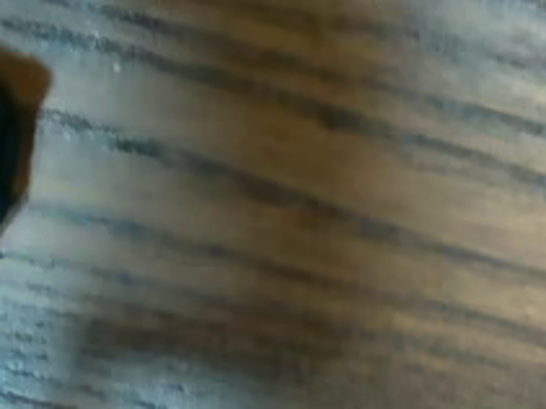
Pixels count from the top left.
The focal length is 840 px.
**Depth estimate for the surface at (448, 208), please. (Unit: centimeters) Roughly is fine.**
9

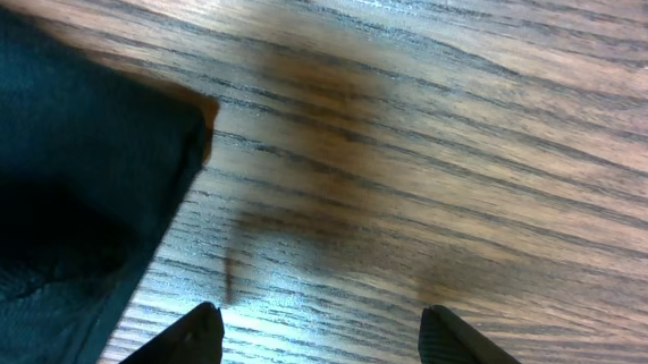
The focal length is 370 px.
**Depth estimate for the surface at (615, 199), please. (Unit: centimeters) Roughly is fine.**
10

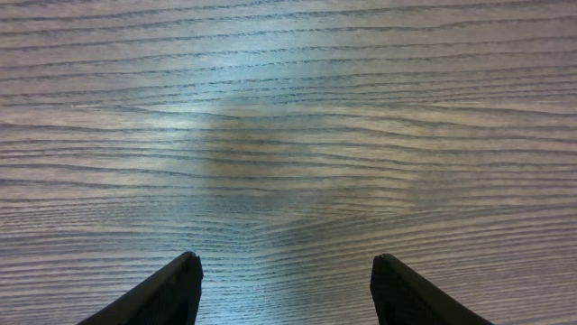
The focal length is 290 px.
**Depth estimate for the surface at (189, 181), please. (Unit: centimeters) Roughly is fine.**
17

